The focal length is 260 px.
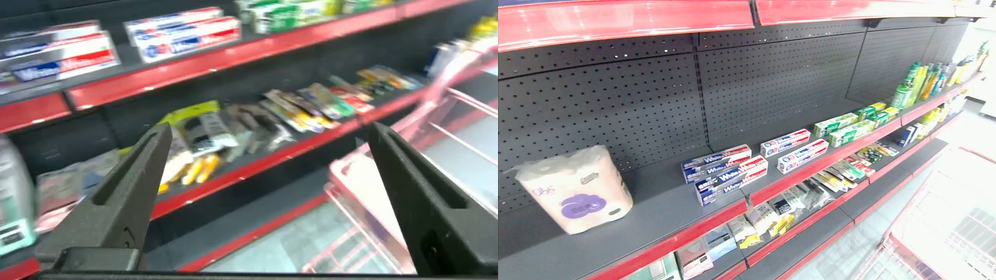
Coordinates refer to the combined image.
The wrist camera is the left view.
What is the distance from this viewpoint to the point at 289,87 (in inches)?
43.72

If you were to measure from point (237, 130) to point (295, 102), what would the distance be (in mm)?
302

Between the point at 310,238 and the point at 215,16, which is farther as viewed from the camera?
the point at 310,238

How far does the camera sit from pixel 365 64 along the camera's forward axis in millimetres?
1210

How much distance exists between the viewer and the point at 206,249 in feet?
3.463

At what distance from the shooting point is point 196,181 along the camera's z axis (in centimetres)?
82.7

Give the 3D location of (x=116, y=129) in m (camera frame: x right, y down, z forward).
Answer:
(-0.442, -0.038, 0.873)

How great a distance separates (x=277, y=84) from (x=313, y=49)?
20.1 centimetres

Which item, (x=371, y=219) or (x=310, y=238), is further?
(x=310, y=238)

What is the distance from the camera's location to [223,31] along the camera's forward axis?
56.2cm

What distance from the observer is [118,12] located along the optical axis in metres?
0.712

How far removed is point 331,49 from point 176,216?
96.6 centimetres

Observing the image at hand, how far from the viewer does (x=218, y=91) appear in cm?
96.1

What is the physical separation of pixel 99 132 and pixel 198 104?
0.341 m

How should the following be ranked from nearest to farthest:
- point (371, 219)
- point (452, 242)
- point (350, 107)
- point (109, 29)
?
1. point (452, 242)
2. point (371, 219)
3. point (109, 29)
4. point (350, 107)

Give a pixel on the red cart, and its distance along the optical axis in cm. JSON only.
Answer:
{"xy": [372, 184], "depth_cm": 51.1}

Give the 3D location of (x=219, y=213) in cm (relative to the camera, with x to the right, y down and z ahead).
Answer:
(-11.9, 32.1, 113.6)

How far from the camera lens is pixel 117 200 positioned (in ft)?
0.260
